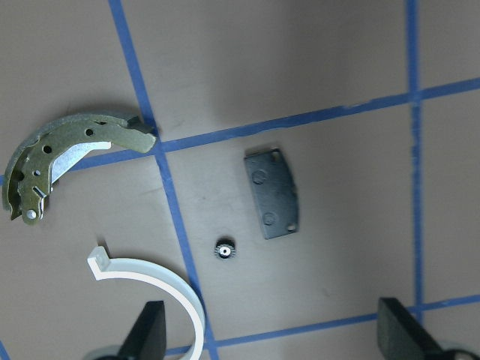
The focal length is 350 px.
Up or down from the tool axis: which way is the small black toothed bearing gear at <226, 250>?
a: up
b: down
b
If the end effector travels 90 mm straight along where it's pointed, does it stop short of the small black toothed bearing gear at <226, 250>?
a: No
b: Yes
b
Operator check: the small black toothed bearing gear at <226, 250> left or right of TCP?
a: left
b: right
a
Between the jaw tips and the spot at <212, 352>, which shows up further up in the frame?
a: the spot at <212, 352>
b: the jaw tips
b
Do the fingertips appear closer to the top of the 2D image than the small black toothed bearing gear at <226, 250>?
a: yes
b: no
b
